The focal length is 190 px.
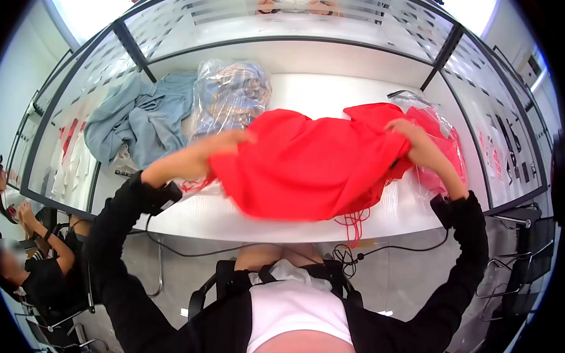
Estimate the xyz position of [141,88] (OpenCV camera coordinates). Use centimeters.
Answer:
(-39.3, -25.0, 39.2)

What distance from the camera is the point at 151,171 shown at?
23.1cm

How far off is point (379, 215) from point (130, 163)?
643mm

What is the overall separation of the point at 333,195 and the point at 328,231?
0.13 metres

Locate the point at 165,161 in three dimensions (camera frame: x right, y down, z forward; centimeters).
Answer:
(-16.9, -2.2, 24.2)

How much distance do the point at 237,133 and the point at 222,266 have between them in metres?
0.52

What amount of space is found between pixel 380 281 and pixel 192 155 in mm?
1274

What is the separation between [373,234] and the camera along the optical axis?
41.1 centimetres

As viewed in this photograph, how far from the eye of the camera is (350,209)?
400mm

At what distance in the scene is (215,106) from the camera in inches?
17.24

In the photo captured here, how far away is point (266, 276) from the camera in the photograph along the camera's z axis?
17.40 inches

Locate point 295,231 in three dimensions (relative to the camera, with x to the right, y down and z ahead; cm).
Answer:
(2.9, 11.8, 40.5)

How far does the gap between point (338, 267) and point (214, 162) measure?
1.846 ft

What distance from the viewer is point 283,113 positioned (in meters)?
0.45

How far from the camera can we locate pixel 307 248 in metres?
0.59

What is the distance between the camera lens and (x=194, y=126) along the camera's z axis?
43.6 cm

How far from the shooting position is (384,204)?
0.43 meters
